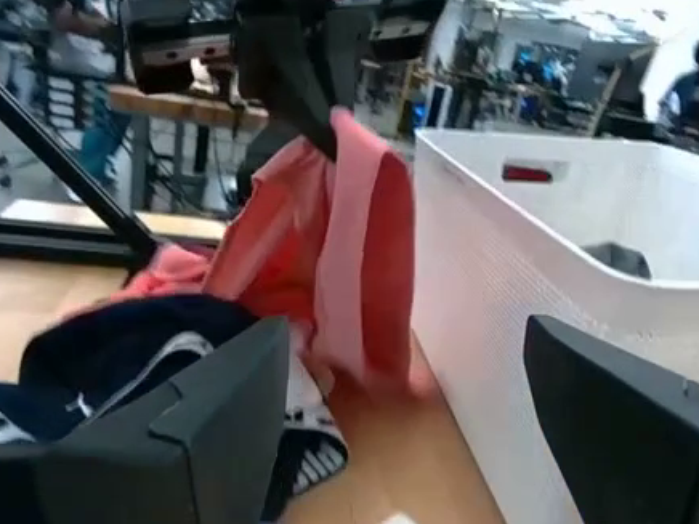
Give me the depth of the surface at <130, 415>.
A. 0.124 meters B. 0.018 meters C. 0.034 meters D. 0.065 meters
D.
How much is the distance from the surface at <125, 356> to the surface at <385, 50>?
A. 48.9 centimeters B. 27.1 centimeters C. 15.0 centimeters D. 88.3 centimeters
B.
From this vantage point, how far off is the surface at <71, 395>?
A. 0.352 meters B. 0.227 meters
A.
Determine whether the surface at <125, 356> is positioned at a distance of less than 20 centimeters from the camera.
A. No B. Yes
A.
